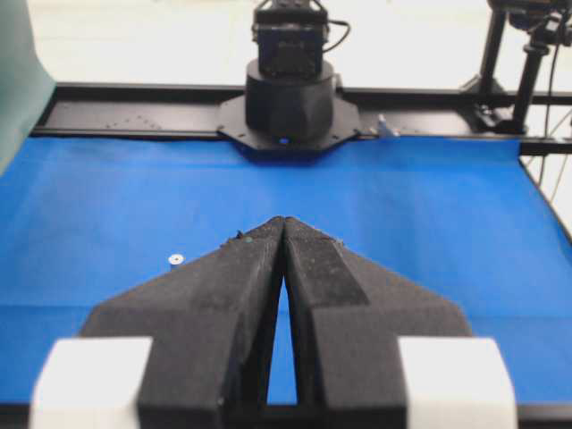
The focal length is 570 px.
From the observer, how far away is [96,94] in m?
0.83

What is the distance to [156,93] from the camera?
0.82 metres

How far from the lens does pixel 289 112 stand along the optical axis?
2.223 ft

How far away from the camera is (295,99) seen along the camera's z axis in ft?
2.20

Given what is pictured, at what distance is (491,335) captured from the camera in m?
0.47

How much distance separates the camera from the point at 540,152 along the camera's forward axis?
729 mm

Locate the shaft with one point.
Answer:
(176, 259)
